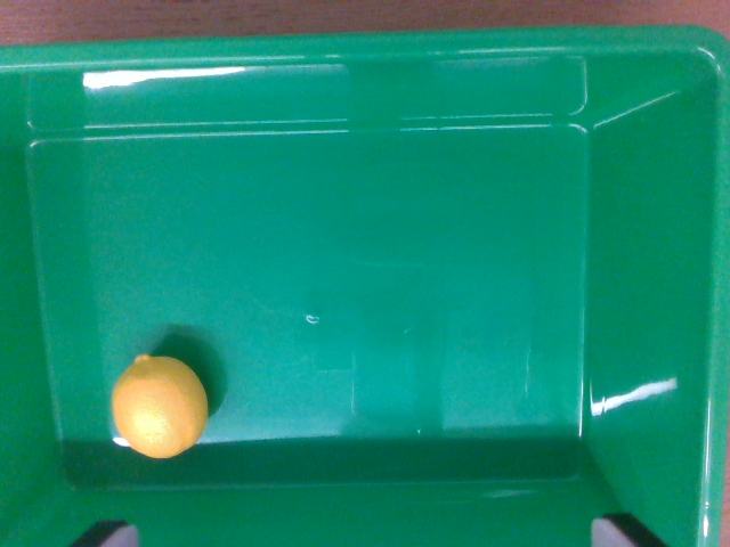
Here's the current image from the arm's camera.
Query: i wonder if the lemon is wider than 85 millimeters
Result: No.
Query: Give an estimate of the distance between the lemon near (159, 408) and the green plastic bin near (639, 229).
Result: ~283 millimeters.
